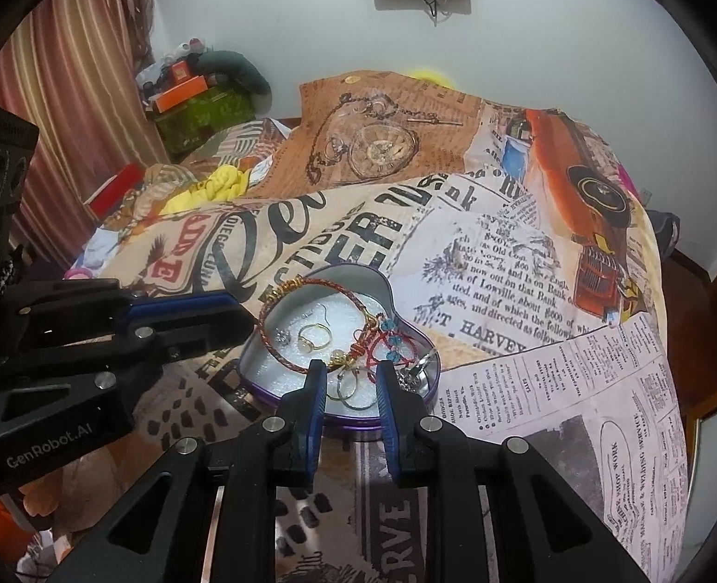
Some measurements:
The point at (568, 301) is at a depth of 0.18 m.
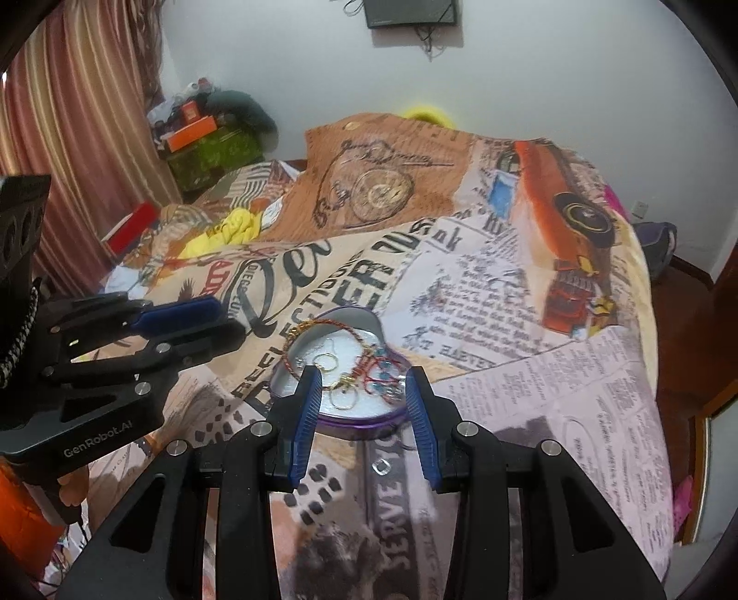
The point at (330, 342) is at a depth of 0.23 m.
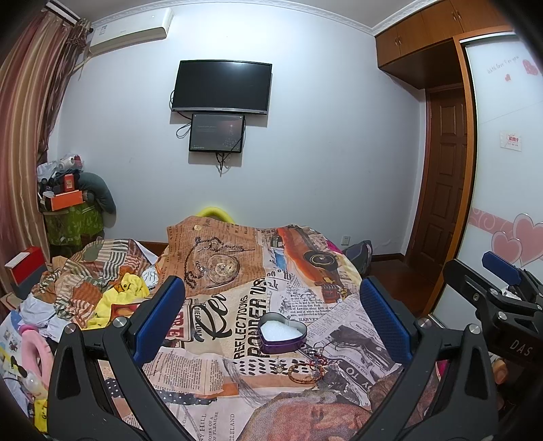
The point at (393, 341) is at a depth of 0.07 m.
